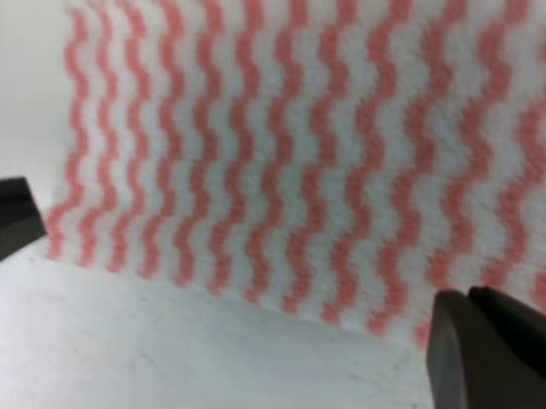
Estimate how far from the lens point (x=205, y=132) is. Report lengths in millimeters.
Approximately 186 millimeters.
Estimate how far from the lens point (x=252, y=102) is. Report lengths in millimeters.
Approximately 178 millimeters.
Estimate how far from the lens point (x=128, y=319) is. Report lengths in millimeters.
Approximately 208 millimeters.
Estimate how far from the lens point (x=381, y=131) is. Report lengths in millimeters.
Approximately 161 millimeters.
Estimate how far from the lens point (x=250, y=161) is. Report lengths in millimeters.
Approximately 180 millimeters.
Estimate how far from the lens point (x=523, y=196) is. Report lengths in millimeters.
Approximately 147 millimeters.
